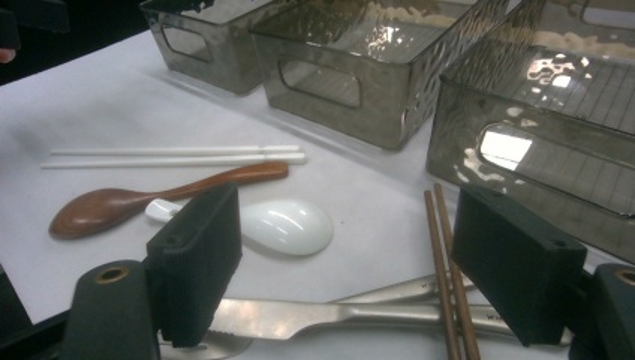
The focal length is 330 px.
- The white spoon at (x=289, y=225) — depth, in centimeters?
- Its depth is about 22.1 cm.
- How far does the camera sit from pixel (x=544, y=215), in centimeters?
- Estimated at 19.6 cm.
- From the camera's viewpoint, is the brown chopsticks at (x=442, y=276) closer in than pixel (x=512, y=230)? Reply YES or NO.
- NO
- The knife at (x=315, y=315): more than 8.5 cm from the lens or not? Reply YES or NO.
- YES
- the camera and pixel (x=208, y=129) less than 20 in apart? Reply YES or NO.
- YES
